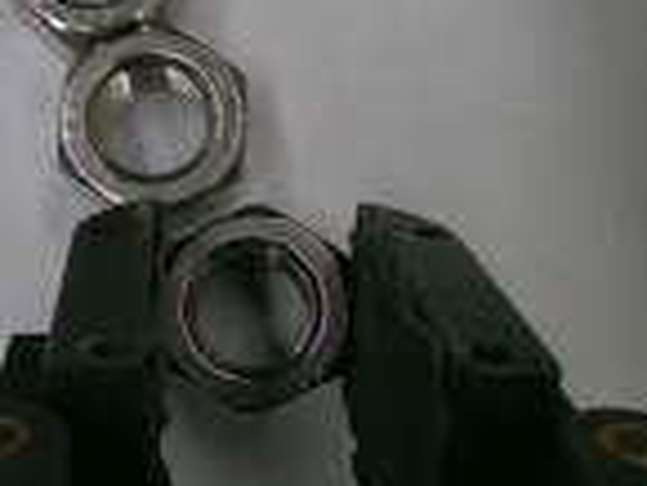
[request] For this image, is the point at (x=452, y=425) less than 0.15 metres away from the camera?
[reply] yes
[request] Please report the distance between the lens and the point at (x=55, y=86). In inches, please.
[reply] 4.5 inches
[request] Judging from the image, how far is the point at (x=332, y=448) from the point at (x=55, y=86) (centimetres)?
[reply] 5.4 centimetres
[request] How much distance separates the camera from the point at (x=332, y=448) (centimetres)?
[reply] 11.2 centimetres
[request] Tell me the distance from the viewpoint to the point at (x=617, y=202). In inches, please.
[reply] 4.7 inches
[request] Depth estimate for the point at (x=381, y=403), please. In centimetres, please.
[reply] 8.7 centimetres
